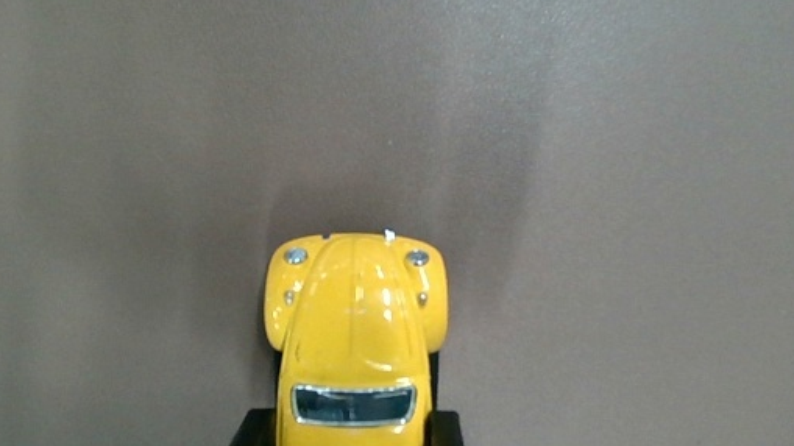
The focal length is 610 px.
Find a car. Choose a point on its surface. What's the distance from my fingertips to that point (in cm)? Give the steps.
Where the fingertips would meet: at (355, 445), depth ≈ 16.4 cm
Car: at (353, 401), depth ≈ 13.8 cm
Forward = object depth - fingertip depth = 13.8 - 16.4 = -2.6 cm
Right of the fingertips ≈ 0.1 cm
Down from the fingertips ≈ -1.9 cm
Total distance = √(forward² + right² + down²) = √((-2.6)² + 0.1² + (-1.9)²) = 3.2 cm
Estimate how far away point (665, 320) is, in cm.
17.4
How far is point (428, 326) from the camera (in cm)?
14.9
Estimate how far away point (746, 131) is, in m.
0.17
